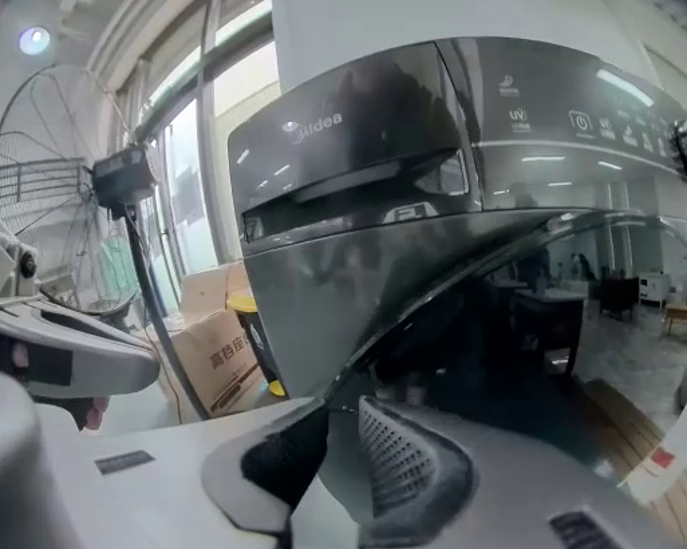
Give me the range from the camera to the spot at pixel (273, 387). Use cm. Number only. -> 100.0
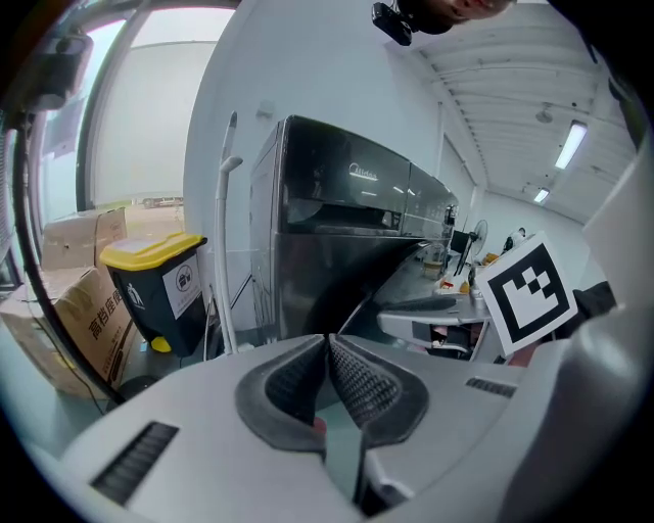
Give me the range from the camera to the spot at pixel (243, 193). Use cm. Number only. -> 75.8
